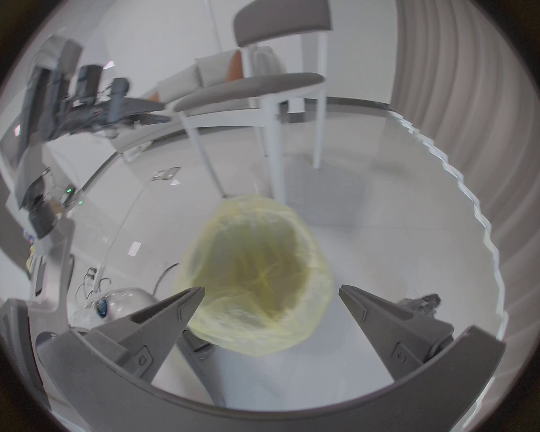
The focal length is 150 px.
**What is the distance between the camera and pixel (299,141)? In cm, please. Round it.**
The camera is 91 cm from pixel (299,141).

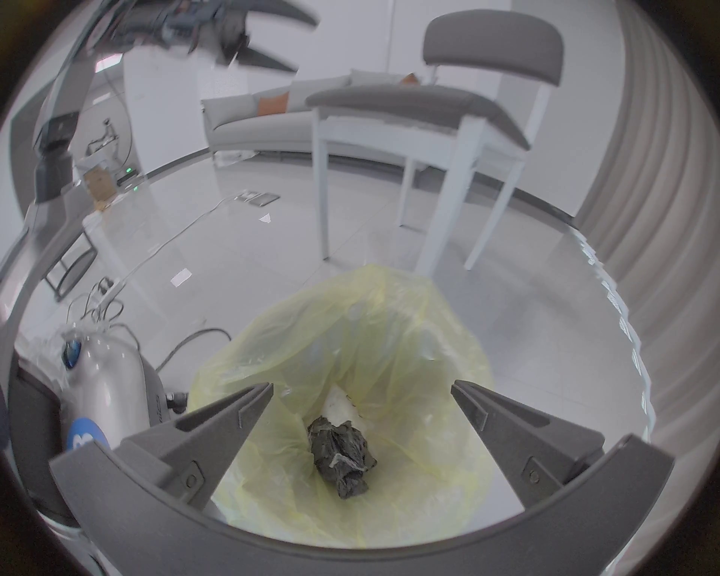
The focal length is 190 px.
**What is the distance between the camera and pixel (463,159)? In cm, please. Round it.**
The camera is 18 cm from pixel (463,159).

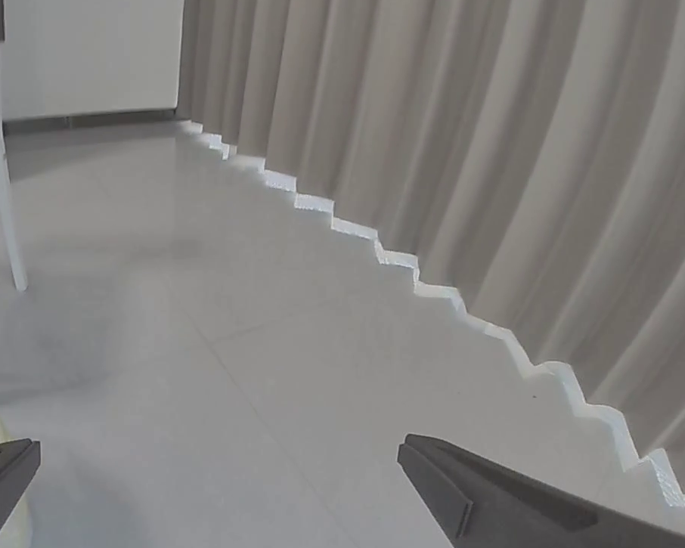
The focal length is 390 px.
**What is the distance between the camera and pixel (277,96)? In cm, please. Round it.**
The camera is 142 cm from pixel (277,96).

